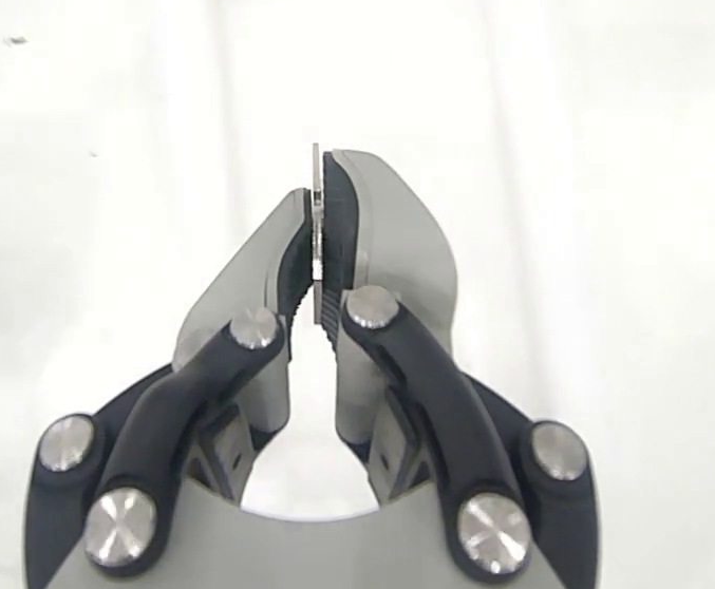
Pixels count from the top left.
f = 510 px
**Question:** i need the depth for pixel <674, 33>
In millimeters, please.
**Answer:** 220 mm

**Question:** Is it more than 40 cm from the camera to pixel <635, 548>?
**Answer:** no

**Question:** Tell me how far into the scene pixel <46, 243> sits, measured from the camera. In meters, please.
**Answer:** 0.235 m

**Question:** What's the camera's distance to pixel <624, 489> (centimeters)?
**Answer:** 24.7 cm

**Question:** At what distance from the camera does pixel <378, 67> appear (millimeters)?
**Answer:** 223 mm

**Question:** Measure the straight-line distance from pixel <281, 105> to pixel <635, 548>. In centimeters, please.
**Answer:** 24.6 cm

